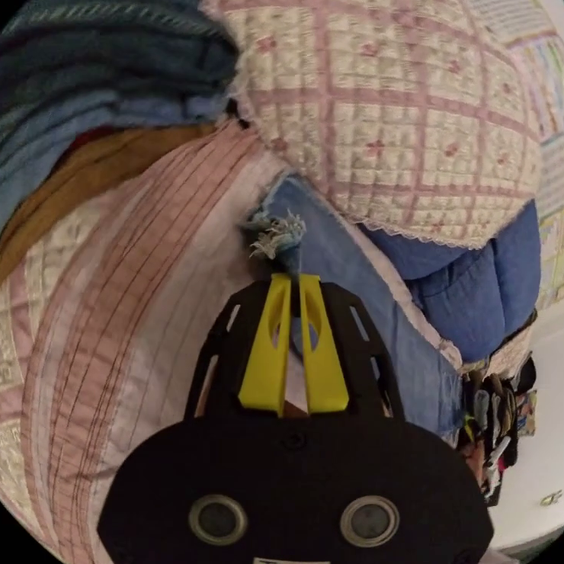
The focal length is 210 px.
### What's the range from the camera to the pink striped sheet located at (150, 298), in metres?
The camera's distance to the pink striped sheet located at (150, 298) comes out to 0.221 m.

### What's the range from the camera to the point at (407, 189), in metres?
The camera's distance to the point at (407, 189) comes out to 0.424 m.

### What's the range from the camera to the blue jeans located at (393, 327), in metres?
The camera's distance to the blue jeans located at (393, 327) comes out to 0.578 m.

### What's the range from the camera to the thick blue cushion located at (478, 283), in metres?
The camera's distance to the thick blue cushion located at (478, 283) comes out to 0.666 m.

